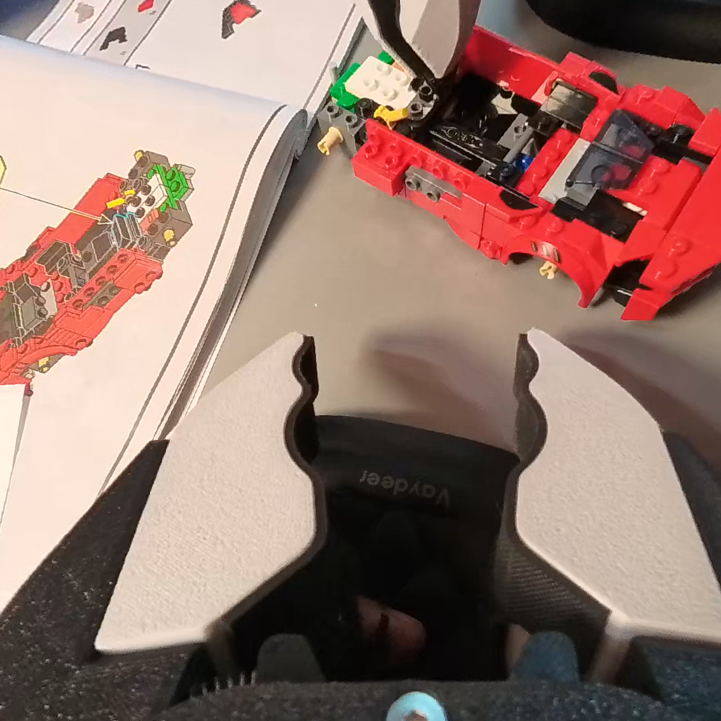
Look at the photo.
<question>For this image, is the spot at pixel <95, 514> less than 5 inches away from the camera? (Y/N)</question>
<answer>Y</answer>
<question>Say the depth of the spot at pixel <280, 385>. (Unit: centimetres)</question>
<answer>Roughly 10.7 centimetres.</answer>
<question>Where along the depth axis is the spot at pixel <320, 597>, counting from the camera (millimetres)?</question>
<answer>Looks like 75 millimetres.</answer>
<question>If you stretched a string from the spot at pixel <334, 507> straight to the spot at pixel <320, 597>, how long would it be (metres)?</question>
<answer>That's roughly 0.059 metres.</answer>
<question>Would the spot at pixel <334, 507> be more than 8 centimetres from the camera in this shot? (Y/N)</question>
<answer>Y</answer>
